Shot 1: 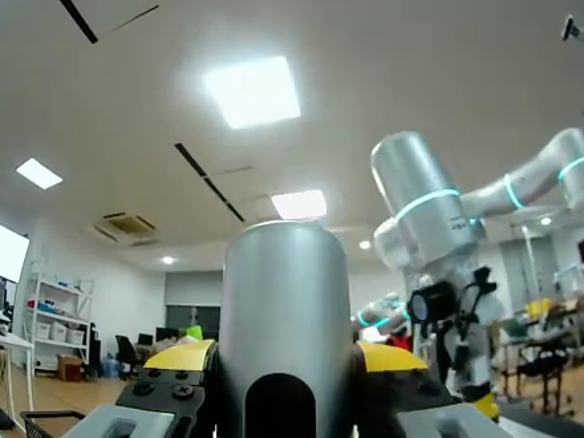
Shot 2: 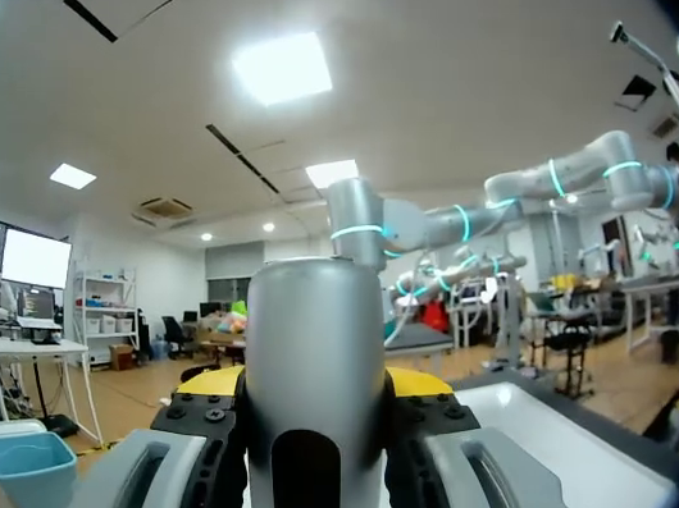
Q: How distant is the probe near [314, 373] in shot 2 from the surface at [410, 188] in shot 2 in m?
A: About 4.12 metres.
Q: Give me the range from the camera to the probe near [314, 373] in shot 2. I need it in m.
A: About 0.07 metres.
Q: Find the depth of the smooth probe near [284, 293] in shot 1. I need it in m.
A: About 0.09 metres.
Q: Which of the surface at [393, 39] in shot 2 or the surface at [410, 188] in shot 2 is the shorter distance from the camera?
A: The surface at [393, 39] in shot 2.
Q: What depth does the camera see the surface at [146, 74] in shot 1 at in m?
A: About 1.68 metres.
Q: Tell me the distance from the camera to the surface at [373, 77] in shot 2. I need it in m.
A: About 1.82 metres.
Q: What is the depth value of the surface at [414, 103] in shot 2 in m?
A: About 2.13 metres.
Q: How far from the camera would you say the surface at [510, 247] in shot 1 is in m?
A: About 4.45 metres.
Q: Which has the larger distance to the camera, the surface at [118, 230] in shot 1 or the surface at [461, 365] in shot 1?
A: The surface at [118, 230] in shot 1.
